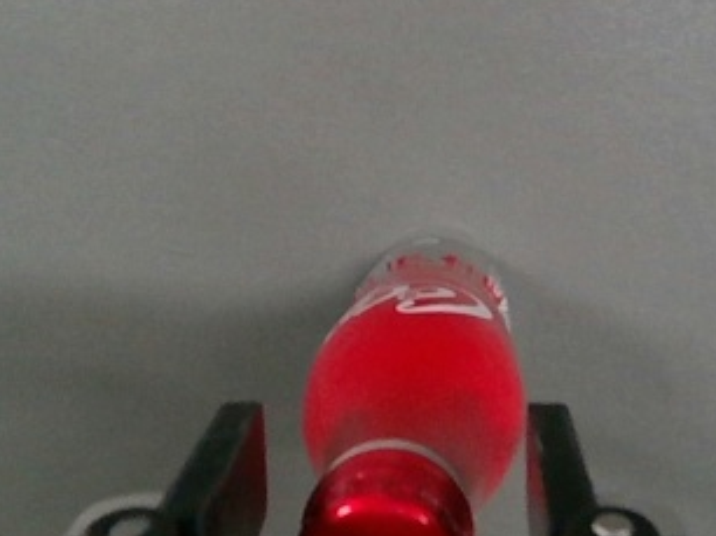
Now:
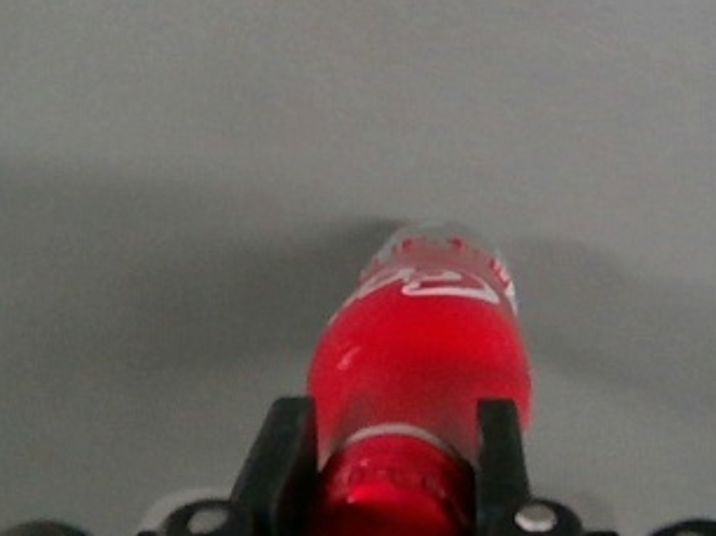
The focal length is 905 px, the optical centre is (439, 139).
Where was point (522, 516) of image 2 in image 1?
on the gripper
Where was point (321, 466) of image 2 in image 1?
moved
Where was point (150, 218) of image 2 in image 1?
[122, 328]
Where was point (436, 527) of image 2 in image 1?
moved
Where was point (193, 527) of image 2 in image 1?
on the gripper
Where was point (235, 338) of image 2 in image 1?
hidden
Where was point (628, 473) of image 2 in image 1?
out of view
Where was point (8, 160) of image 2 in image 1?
out of view
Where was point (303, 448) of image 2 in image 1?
on the gripper
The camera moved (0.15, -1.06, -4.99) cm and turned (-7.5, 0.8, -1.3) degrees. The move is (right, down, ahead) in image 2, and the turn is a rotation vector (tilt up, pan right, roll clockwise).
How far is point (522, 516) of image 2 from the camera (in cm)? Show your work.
In image 1: it moves with the camera, so can't triangulate
Estimated depth ≈ 10.9 cm
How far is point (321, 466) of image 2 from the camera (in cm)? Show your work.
In image 1: it moved, so can't triangulate
Estimated depth ≈ 15.0 cm
